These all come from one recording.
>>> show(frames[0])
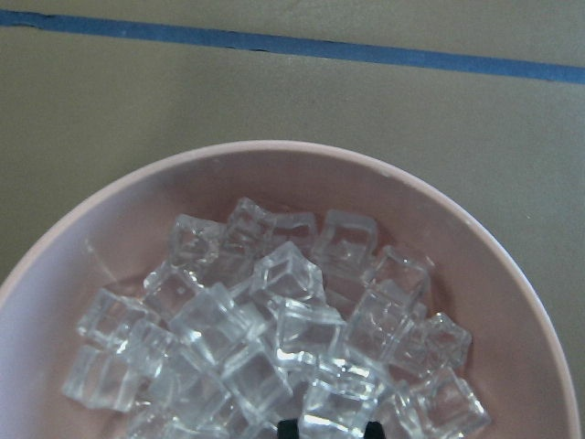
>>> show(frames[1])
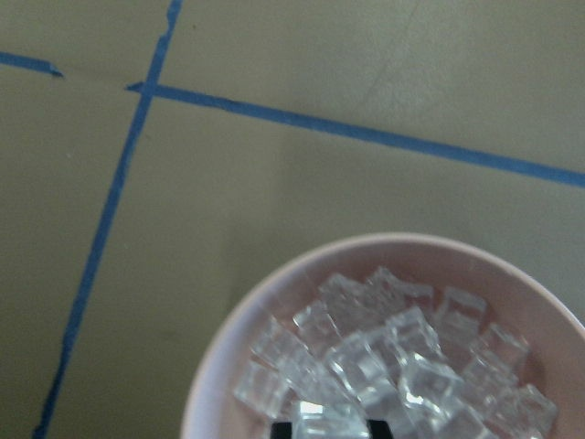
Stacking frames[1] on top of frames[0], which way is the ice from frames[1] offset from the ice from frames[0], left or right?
right
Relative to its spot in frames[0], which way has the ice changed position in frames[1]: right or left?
right
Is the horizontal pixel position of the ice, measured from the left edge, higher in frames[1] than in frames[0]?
yes
